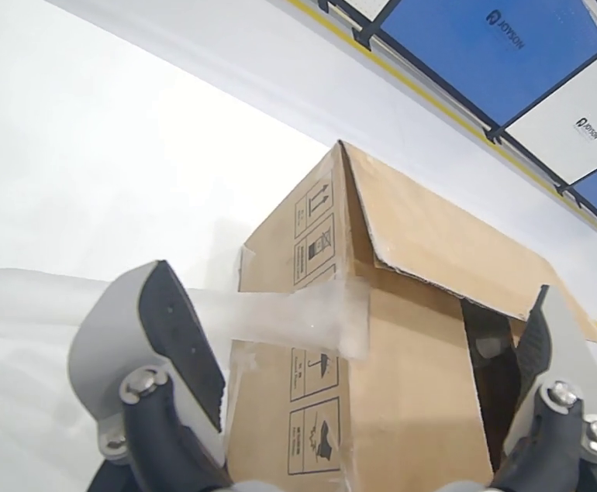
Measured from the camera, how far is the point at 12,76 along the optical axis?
0.344 meters

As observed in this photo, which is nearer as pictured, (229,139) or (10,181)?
(10,181)

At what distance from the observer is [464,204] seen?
85.06 inches

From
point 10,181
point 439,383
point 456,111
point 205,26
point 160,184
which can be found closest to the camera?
point 439,383

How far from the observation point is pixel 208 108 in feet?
1.481

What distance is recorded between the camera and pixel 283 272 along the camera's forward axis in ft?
0.910

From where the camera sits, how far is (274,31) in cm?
187.9

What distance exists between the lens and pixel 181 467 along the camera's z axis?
0.237 ft

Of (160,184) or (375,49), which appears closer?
(160,184)

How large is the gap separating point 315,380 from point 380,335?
0.044m

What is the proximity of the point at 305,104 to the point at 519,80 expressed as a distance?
187.1cm

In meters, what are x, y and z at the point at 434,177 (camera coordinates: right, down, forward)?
(0.788, -0.402, 2.100)

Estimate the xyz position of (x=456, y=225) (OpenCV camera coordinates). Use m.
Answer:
(0.130, -0.017, 0.294)

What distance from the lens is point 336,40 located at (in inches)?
86.16

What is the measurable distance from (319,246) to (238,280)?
0.459 feet

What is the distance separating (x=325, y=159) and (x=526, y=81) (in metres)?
3.060

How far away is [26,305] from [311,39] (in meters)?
2.167

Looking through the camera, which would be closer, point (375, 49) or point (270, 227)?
point (270, 227)

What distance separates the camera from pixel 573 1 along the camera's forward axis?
2.084 meters

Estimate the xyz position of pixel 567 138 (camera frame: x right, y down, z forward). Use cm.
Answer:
(234.5, -97.0, 297.3)

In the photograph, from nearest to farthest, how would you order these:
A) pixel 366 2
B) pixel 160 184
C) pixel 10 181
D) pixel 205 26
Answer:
pixel 10 181 < pixel 160 184 < pixel 205 26 < pixel 366 2

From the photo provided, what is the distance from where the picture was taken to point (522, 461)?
6.4cm

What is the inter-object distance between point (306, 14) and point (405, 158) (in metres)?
0.982
